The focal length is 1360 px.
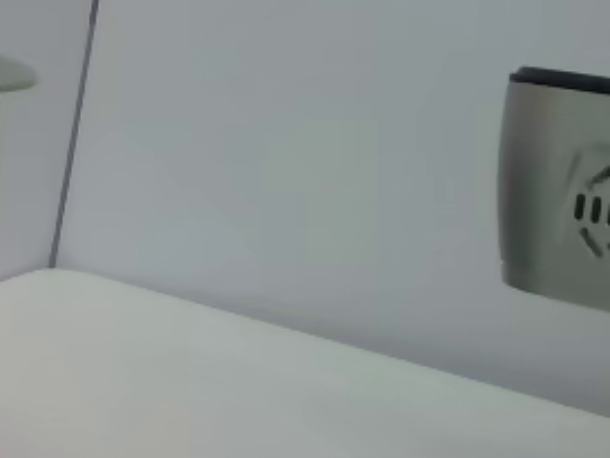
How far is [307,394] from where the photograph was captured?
726mm

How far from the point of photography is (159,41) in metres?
0.85

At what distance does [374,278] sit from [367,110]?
0.342 feet

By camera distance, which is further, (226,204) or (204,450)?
(226,204)

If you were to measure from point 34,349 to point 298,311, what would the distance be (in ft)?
0.65

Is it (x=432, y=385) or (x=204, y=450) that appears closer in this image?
(x=204, y=450)

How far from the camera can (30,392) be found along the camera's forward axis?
0.66 meters

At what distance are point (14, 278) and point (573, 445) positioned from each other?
35.0cm

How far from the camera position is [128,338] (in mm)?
763

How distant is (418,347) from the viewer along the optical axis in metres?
0.84

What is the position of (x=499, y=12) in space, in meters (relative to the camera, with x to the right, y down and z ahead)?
(0.115, -0.129, 0.800)

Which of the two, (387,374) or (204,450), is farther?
(387,374)

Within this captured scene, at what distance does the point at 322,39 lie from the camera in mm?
828

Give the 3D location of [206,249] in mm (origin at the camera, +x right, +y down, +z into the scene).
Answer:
(-62, 13, 866)

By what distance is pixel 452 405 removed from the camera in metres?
0.76

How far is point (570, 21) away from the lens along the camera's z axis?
792 millimetres

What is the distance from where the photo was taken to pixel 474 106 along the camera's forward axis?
2.667ft

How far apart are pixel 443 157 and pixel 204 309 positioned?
176 mm

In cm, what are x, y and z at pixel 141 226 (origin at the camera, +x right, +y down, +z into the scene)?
(-10.5, -0.1, 87.4)

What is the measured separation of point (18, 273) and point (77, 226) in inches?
2.17

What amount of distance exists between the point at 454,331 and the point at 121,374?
0.23m
